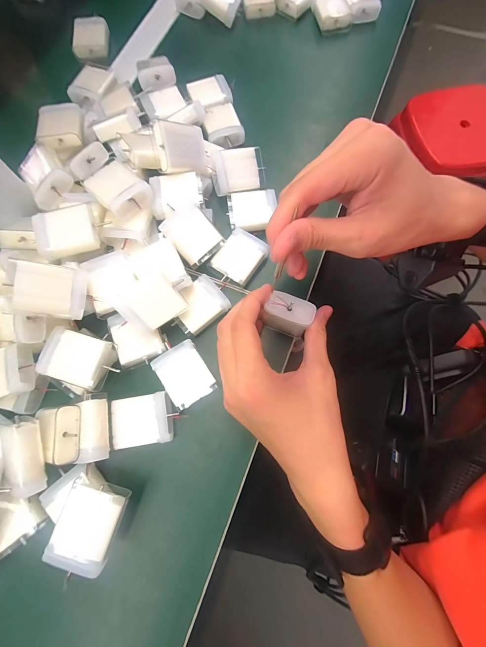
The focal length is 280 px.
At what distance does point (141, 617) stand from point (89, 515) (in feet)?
0.310

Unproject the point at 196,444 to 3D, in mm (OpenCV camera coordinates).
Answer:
(-41, 106, 244)

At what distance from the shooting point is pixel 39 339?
227mm

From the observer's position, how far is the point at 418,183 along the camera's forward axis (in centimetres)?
16.6

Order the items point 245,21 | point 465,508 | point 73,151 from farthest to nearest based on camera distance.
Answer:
1. point 245,21
2. point 73,151
3. point 465,508

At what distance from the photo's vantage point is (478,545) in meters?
0.238

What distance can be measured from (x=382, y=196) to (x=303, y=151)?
20.3 centimetres

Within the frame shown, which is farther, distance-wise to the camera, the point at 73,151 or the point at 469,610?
the point at 73,151

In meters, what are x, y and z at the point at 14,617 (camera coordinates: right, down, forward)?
(-0.176, 0.226, 0.214)

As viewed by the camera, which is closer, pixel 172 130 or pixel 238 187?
pixel 172 130

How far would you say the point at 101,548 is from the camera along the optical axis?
0.641 ft

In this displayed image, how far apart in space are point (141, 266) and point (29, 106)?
3.761 ft

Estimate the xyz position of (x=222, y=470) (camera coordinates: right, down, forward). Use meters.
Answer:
(-0.017, 0.125, 0.237)

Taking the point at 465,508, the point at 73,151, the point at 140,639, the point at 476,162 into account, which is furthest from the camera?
the point at 476,162

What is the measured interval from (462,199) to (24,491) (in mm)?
364

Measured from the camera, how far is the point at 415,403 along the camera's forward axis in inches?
12.81

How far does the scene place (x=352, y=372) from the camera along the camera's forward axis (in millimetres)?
424

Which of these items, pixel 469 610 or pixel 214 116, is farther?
pixel 214 116

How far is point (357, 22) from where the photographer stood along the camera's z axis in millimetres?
385

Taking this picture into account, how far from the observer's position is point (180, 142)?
26.3 cm

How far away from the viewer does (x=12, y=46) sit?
0.796 meters

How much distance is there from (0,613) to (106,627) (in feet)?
0.275
